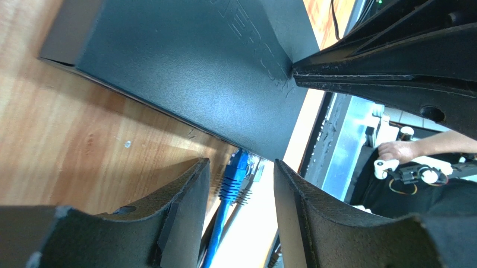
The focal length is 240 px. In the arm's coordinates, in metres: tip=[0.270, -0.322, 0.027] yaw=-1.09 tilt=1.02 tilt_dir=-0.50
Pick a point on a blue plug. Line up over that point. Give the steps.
Blue plug: pixel (235, 175)
Going straight down, the gripper lands at: (215, 157)
Gap right in the picture ≈ 0.007 m
Gap up in the picture ≈ -0.013 m
Picture right, in the arm's axes = (cos(yaw), sin(yaw)) = (cos(-1.09), sin(-1.09)) = (0.462, -0.887)
Picture up, in the arm's axes = (-sin(yaw), cos(yaw)) = (0.887, 0.462)
Move = gap right × picture right + gap up × picture up = 0.007 × (0.462, -0.887) + (-0.013) × (0.887, 0.462) = (-0.008, -0.012) m
Target = tip + move = (0.270, -0.322) + (-0.008, -0.012) = (0.262, -0.334) m
Distance to move = √((-0.008)² + (-0.012)²) = 0.014 m
Lined up already (within 0.02 m)? 0.014 < 0.02, so yes
